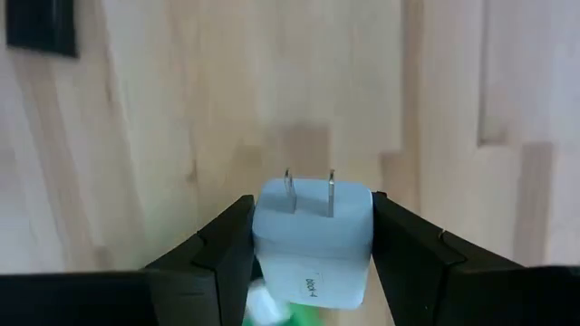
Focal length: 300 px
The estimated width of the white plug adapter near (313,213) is 35 mm.
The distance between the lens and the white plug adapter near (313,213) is 92 mm.
